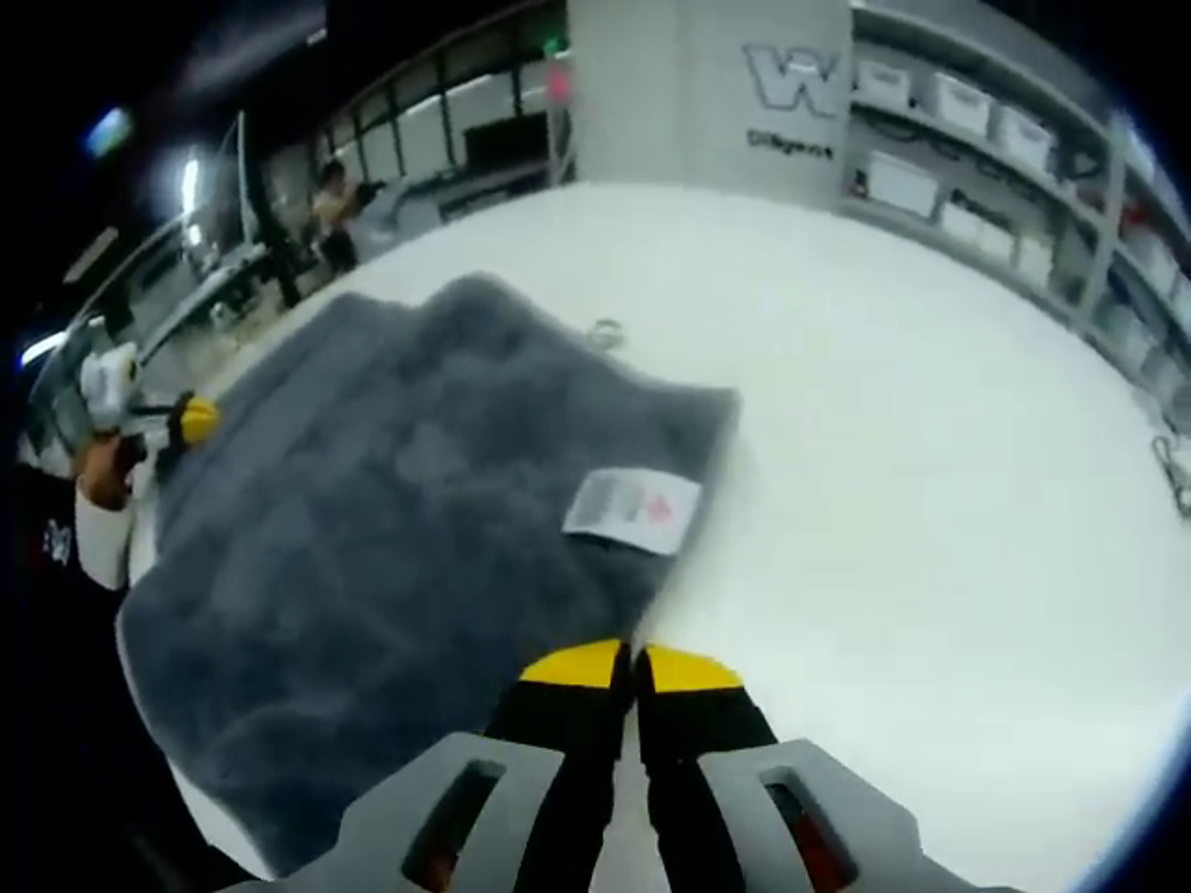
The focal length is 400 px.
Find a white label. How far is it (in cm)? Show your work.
Location: (639, 506)
Opposite edges: (577, 494), (692, 520)
Apparent size = √((692 - 577)² + (520 - 494)²) = 118 px
Actual size ≈ 4.5 cm
Distance = focal length × actual size / apparent size = 400 × 4.5 / 118 = 15.3 cm
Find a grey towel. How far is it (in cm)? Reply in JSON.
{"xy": [365, 568], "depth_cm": 13.4}
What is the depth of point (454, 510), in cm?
15.2
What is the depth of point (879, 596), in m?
0.127
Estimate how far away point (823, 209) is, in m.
1.790
